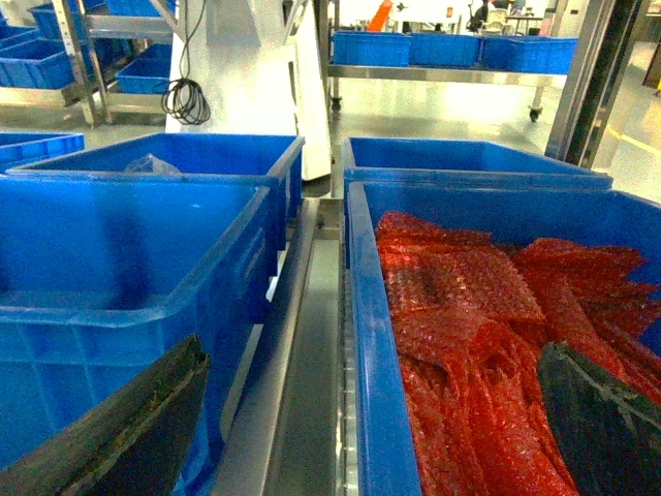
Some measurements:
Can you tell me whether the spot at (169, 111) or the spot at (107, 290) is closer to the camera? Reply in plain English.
Out of the spot at (169, 111) and the spot at (107, 290), closest to the camera is the spot at (107, 290).
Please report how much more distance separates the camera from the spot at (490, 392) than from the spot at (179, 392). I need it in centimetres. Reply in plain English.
The spot at (490, 392) is farther from the camera than the spot at (179, 392) by 18 cm.
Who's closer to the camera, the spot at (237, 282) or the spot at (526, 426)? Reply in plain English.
Of the spot at (526, 426) and the spot at (237, 282), the one nearer the lens is the spot at (526, 426).
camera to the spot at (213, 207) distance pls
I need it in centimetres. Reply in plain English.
In camera coordinates, the spot at (213, 207) has a depth of 51 cm.
